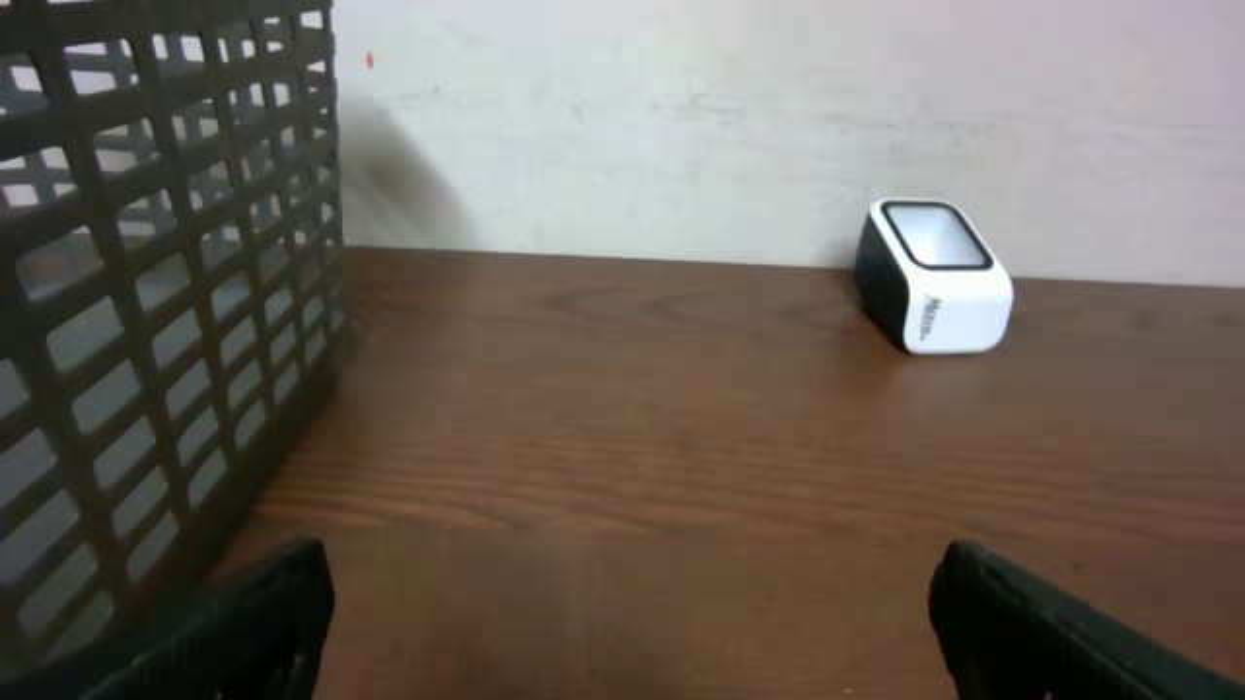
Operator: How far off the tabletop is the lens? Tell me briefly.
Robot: The camera is at 24.9 centimeters.
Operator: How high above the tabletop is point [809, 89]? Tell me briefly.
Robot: Its height is 16.4 centimeters.
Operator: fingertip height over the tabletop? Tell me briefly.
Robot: I'd estimate 17.0 centimeters.
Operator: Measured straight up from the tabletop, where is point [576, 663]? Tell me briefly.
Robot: It's 0.0 centimeters up.
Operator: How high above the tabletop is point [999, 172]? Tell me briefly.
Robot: Its height is 10.3 centimeters.
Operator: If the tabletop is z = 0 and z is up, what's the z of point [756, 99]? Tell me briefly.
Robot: It's 15.3 centimeters up.
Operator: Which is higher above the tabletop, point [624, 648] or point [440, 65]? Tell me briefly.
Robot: Point [440, 65] is higher.
